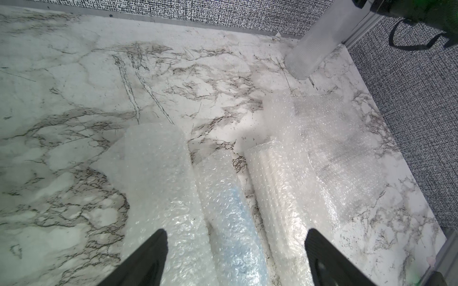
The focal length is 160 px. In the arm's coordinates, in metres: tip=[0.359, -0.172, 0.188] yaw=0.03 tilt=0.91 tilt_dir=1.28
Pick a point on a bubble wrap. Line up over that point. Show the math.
Bubble wrap: pixel (237, 251)
Spot straight below the gripper: (199, 225)
Gap right in the image ≈ 0.052 m
Gap up in the image ≈ -0.031 m
Image right, in the arm's axes = (cos(yaw), sin(yaw)) = (cos(0.03), sin(0.03)) = (1.000, 0.030)
Image up, in the arm's axes = (-sin(yaw), cos(yaw)) = (-0.030, 1.000)
Move = gap right * image right + gap up * image up = 0.052 * (1.000, 0.030) + (-0.031) * (-0.030, 1.000) = (0.053, -0.029) m
Target = tip + move = (0.359, -0.172) + (0.053, -0.029) = (0.412, -0.201) m
Length of the move = sqrt(0.053^2 + (-0.029)^2) = 0.060 m
Already lined up (within 0.02 m)? 0.060 >= 0.02, so no
